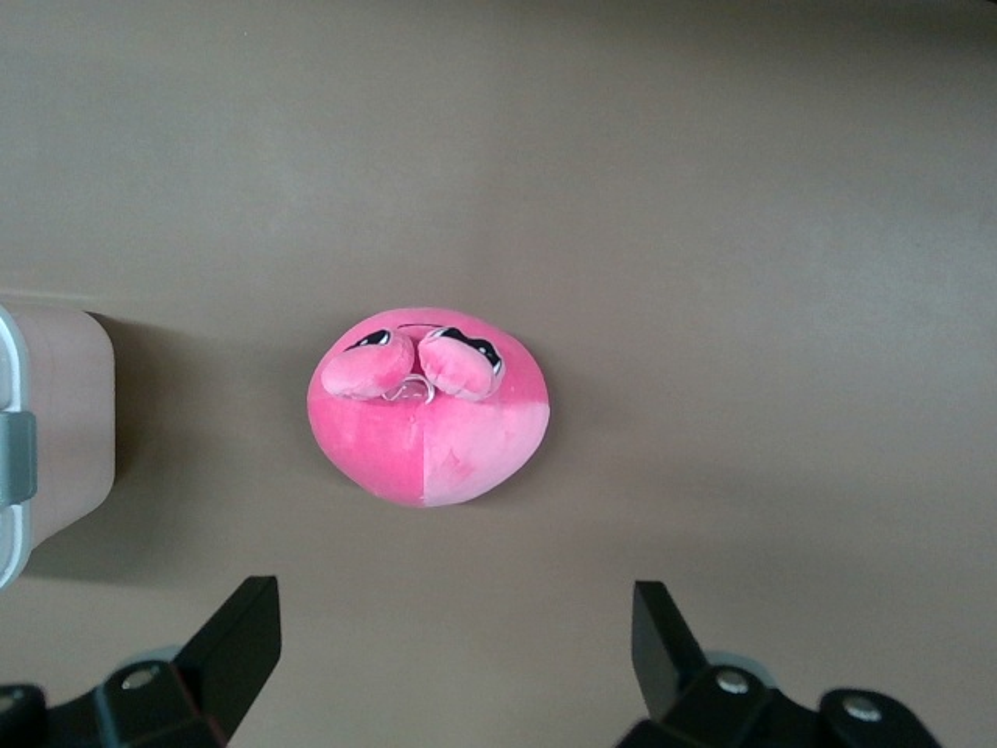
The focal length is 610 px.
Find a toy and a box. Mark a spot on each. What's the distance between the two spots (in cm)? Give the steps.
Toy: pixel (432, 424), depth ≈ 41.7 cm
Box: pixel (64, 405), depth ≈ 47.0 cm
Offset across the image ≈ 29.6 cm
Depth offset = 47.0 - 41.7 = 5.3 cm
Total distance = sqrt(offset across the image^2 + depth offset^2) = sqrt(29.6^2 + 5.3^2) = 30.1 cm
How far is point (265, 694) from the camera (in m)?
0.59
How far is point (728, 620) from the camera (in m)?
0.56
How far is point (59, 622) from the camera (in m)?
0.59
